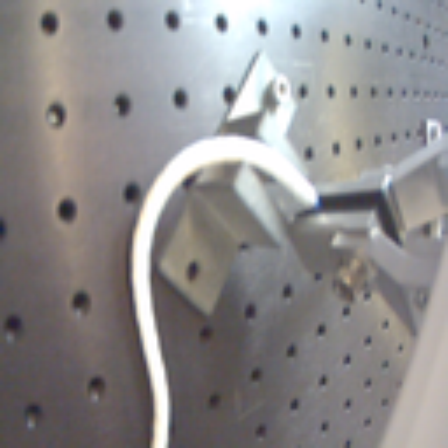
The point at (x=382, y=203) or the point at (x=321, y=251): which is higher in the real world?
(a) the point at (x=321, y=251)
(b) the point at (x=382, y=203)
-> (b) the point at (x=382, y=203)
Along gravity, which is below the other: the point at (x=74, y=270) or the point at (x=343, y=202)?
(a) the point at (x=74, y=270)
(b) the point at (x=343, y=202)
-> (a) the point at (x=74, y=270)
